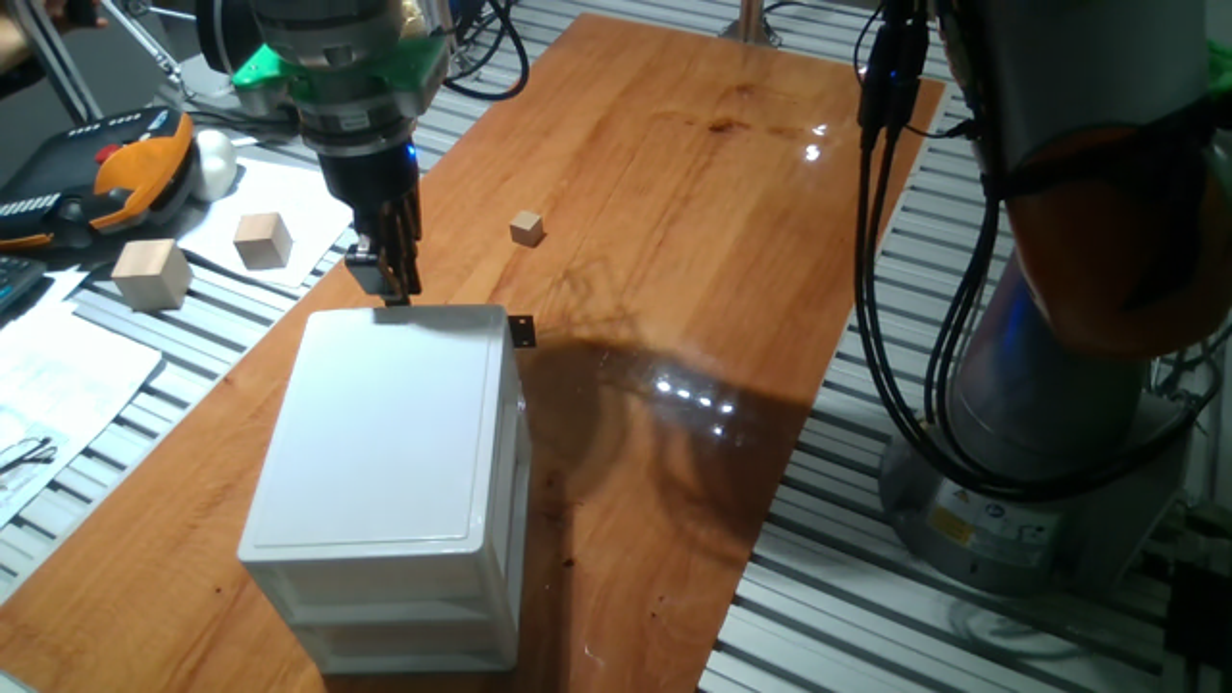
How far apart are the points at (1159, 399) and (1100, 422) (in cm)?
5.4
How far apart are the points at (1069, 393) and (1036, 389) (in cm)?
2.2
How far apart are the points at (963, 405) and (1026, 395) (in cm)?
5.0
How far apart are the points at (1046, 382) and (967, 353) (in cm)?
6.3
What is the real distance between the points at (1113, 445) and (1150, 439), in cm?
3.8
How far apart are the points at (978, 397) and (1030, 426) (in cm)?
4.3
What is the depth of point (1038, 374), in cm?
66.1
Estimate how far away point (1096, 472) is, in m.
0.663
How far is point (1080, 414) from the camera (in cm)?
64.9
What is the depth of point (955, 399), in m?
0.705
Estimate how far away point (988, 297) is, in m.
0.696
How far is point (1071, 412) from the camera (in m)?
0.650
